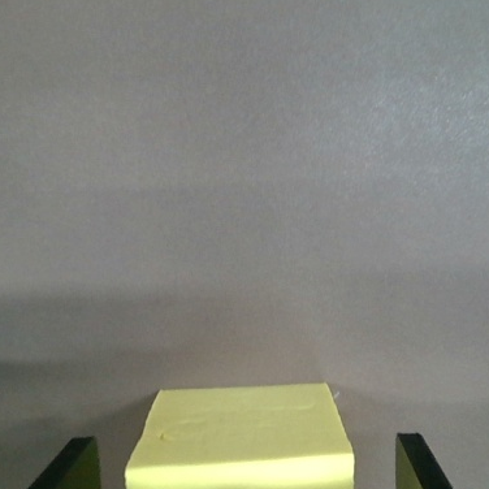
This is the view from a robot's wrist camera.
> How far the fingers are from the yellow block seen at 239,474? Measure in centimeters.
3.7 centimeters
